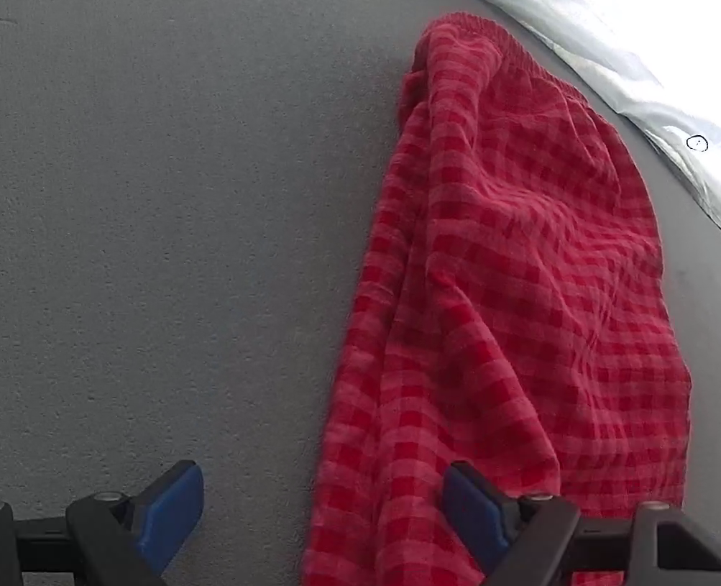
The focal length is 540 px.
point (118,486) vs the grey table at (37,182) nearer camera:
point (118,486)
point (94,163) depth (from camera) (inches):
7.1
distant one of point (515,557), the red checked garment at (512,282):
red checked garment at (512,282)
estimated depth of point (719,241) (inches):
21.0
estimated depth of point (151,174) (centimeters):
19.1
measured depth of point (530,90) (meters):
0.300
